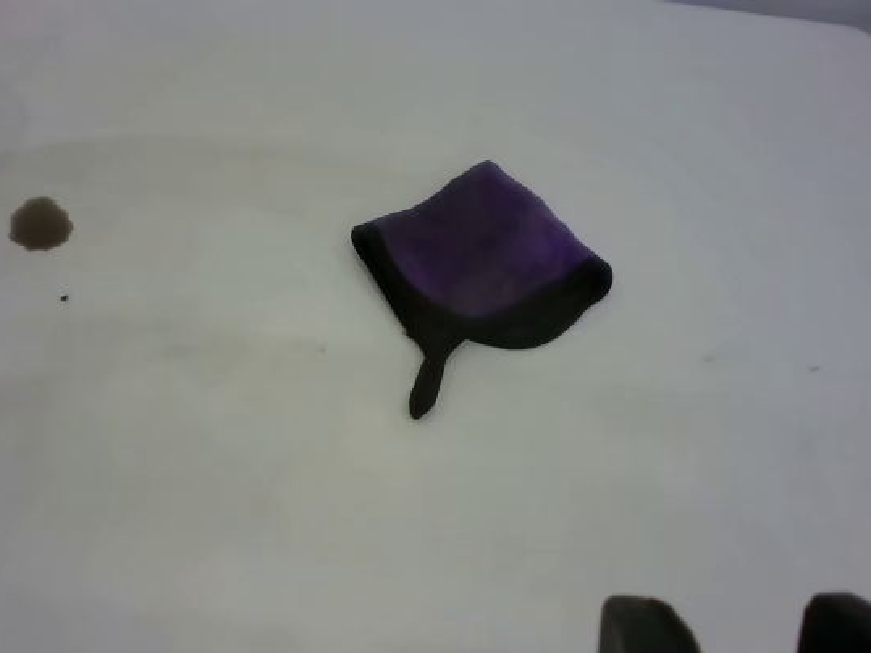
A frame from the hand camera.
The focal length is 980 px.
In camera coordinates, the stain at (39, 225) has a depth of 0.59 m.
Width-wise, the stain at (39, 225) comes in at 0.03 m.
